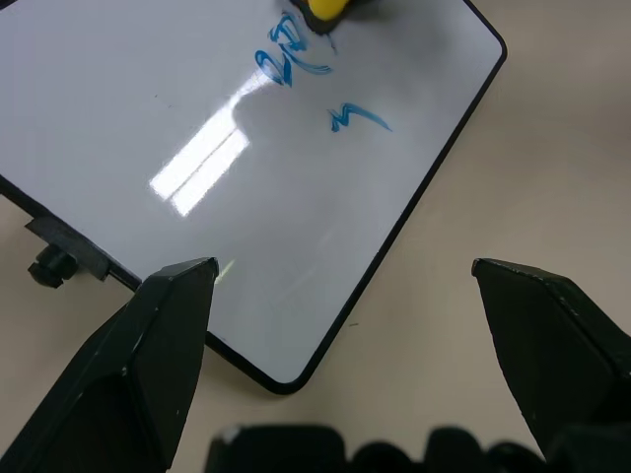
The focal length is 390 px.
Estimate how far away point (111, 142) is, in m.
0.16
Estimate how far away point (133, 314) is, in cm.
6.8
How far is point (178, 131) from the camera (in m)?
0.17
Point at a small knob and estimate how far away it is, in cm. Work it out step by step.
Position in the image: (49, 266)
Endpoints: (38, 282), (66, 253)
Size in the image = √((66 - 38)² + (282 - 253)²) = 40 px
True size ≈ 1.4 cm
Depth = focal length · true size / size in the image = 390 · 1.4 / 40 = 13.7 cm
